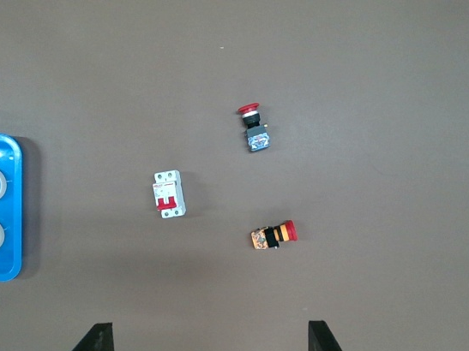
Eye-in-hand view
Q1. Please report the left/right offset of the white circuit breaker from the gripper.
A: left: 8.9 cm
B: right: 8.9 cm
A1. A

